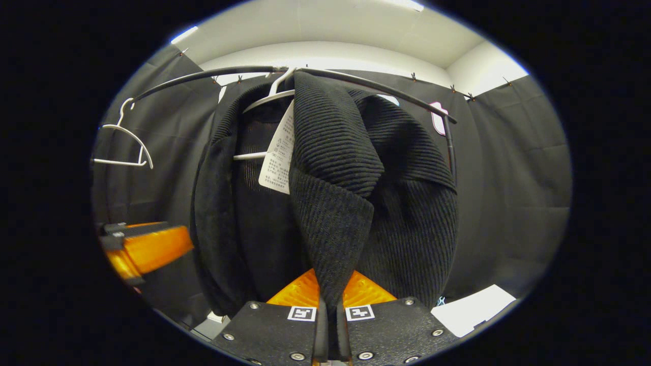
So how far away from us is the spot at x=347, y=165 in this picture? 8.9 centimetres
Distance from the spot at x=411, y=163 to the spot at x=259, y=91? 25.7 centimetres
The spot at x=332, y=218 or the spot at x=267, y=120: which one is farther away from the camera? The spot at x=267, y=120
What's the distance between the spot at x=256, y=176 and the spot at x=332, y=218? 16.4 centimetres
